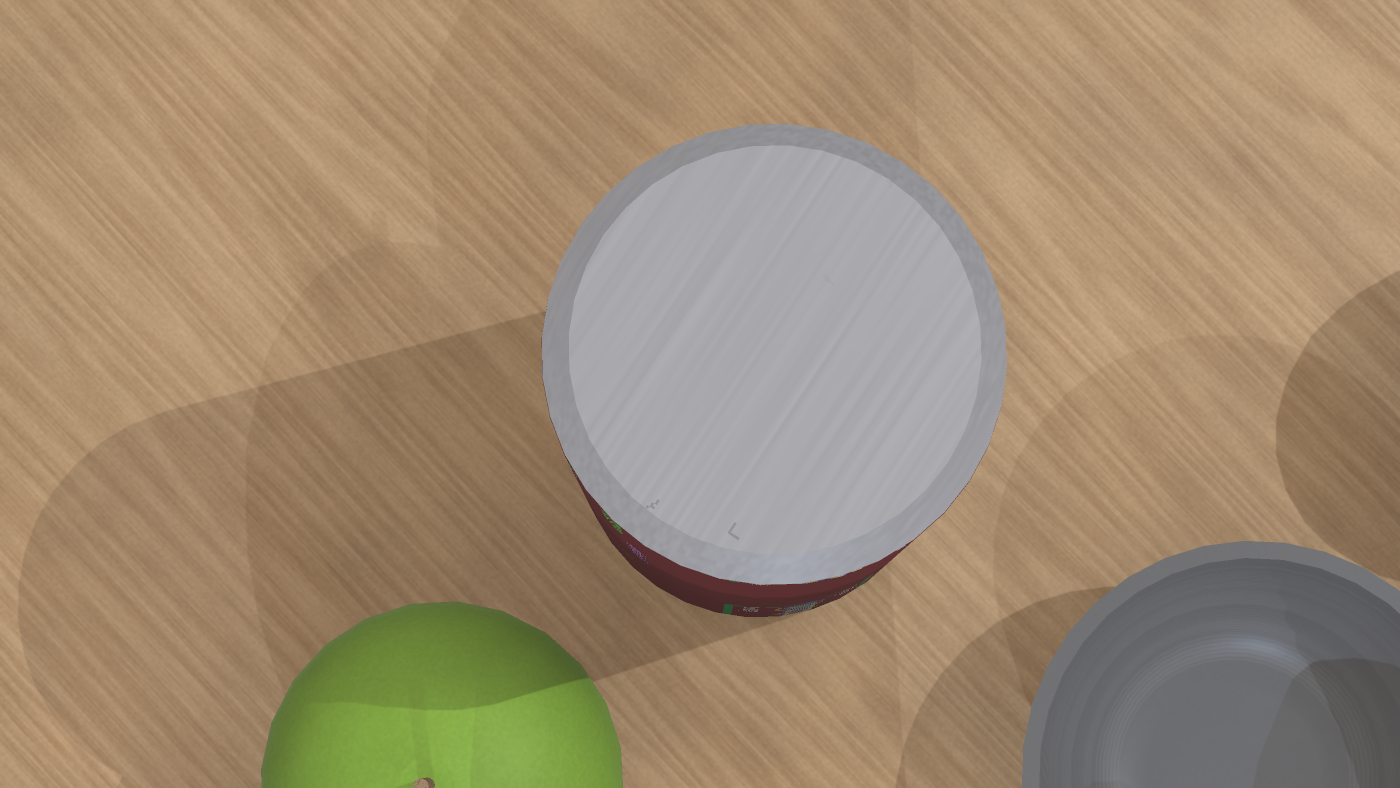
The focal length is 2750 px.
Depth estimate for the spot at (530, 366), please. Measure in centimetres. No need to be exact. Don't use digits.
fifty-one centimetres

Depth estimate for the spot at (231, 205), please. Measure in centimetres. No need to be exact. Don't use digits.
fifty-one centimetres

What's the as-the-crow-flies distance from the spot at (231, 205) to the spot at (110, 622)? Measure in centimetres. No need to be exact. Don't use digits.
eight centimetres

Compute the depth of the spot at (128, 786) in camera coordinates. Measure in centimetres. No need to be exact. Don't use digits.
fifty centimetres

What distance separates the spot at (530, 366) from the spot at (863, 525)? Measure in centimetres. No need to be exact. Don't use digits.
fourteen centimetres

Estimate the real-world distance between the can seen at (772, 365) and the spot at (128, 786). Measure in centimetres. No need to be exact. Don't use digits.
eighteen centimetres

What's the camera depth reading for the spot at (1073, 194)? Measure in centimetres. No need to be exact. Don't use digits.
fifty-one centimetres

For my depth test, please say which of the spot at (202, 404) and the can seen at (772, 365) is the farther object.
the spot at (202, 404)

